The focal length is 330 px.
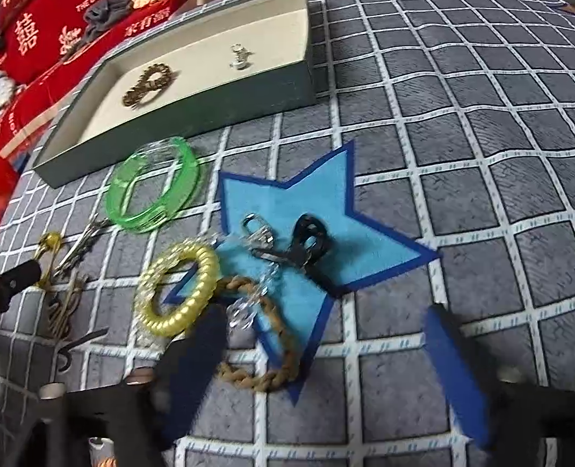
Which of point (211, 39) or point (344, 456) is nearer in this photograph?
point (344, 456)

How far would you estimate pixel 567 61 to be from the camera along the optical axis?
0.171 meters

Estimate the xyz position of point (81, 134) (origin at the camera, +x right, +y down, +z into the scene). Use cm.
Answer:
(-24.6, -11.2, 32.3)

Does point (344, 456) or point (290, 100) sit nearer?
point (344, 456)

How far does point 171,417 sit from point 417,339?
9.7 cm

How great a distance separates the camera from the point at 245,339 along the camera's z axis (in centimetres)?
14.4

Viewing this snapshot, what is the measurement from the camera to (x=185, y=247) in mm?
175

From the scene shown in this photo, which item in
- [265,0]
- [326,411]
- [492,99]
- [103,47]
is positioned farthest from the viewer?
[103,47]

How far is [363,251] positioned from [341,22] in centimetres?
25.5

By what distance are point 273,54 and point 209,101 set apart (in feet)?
0.335

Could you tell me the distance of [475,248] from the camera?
13.1 cm

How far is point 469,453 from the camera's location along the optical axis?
90 millimetres

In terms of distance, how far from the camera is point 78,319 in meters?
0.183

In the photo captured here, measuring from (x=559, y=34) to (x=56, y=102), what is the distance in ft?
5.387

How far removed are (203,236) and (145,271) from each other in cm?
4.2

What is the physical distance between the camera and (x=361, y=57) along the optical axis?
23.3 centimetres

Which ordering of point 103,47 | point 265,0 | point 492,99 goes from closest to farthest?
1. point 492,99
2. point 265,0
3. point 103,47

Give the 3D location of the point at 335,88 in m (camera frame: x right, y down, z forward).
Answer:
(0.033, -0.103, 0.219)

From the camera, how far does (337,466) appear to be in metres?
0.104

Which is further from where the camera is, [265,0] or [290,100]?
[265,0]

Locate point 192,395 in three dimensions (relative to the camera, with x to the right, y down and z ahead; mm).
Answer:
(-26, 43, 78)

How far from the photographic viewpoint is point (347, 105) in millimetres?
205

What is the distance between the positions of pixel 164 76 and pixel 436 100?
0.848 feet
